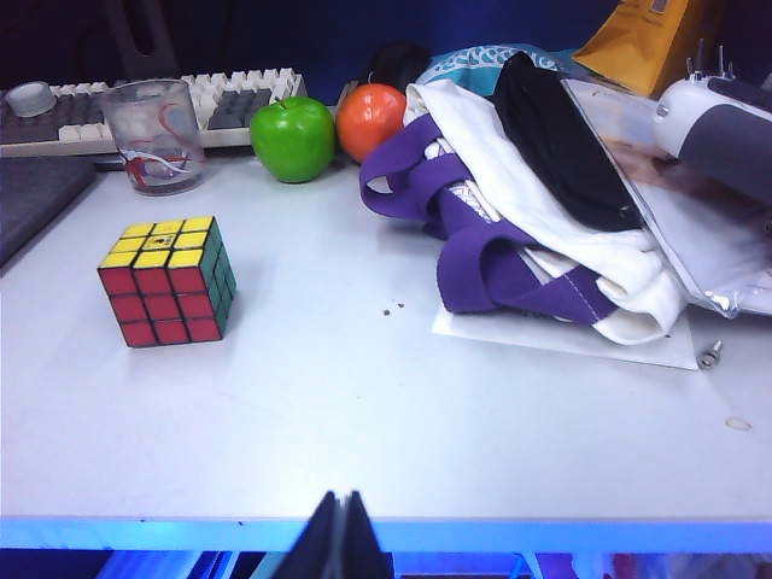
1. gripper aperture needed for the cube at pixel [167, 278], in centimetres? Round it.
8 cm
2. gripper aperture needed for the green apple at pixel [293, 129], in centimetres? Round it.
8 cm
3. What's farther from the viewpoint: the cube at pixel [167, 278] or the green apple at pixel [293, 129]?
the green apple
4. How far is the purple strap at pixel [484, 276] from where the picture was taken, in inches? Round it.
12 in
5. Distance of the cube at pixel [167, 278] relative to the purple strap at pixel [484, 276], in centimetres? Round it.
18 cm
